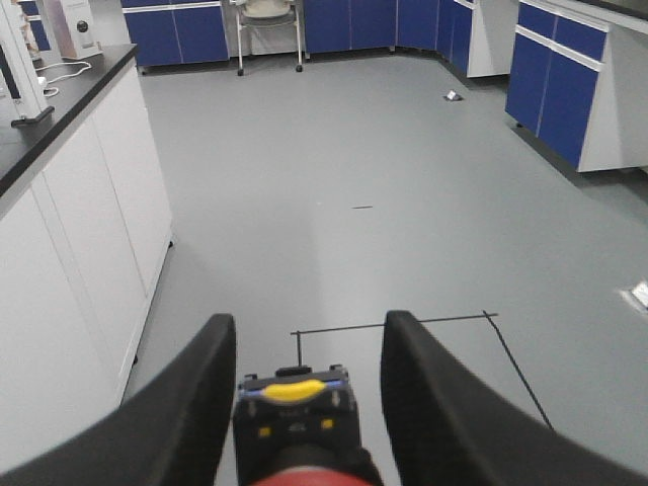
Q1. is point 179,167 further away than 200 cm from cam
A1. Yes.

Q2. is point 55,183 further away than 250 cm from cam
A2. No.

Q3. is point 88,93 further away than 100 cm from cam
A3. Yes.

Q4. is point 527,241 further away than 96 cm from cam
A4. Yes.

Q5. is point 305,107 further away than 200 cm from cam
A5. Yes.

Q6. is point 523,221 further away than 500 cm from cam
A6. No.

